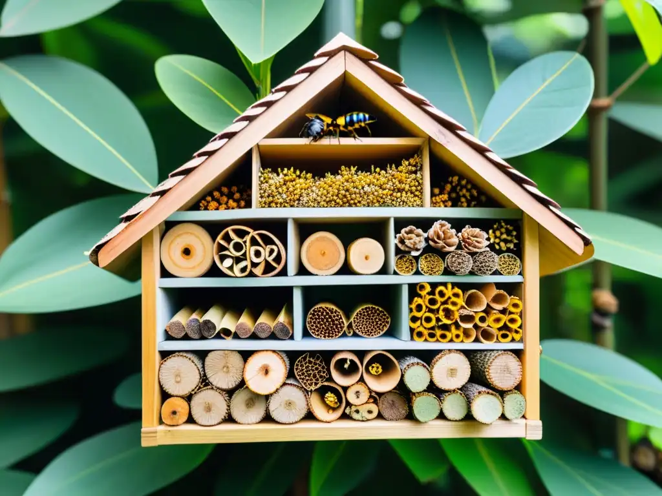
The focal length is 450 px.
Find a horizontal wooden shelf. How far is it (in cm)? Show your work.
Location: (334, 432)
Edge pixels: (142, 435), (540, 429)
Size in pixels = sqrt((540 - 142)^2 + (435 - 429)^2) = 398 px
Physical size ≈ 31.0 cm
Distance from the camera = focal length * physical size / size in pixels = 450 * 31.0 / 398 = 35.1 cm
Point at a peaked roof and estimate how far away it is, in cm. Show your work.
Location: (296, 100)
Edge pixels: (121, 215), (530, 179)
Size in pixels = sqrt((530 - 121)^2 + (215 - 179)^2) = 411 px
Physical size ≈ 31.1 cm
Distance from the camera = focal length * physical size / size in pixels = 450 * 31.1 / 411 = 34.1 cm
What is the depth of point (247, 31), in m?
0.383
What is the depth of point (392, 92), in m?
0.344
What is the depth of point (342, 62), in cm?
34.2
